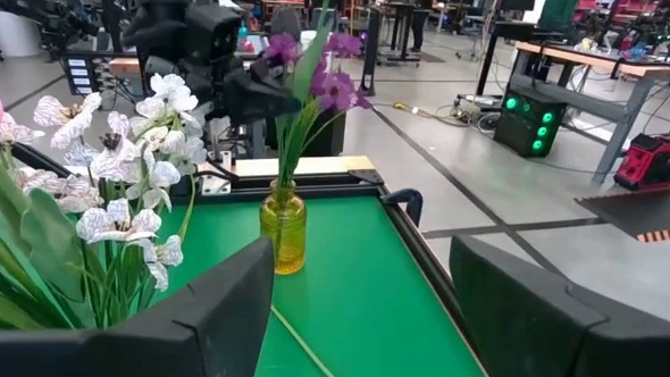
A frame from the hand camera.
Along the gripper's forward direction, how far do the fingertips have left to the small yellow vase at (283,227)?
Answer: About 34.7 cm.
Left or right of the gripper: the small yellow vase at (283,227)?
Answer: Left.
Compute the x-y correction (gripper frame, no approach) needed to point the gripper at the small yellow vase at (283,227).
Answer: Left: 5.9 cm / down: 15.8 cm.
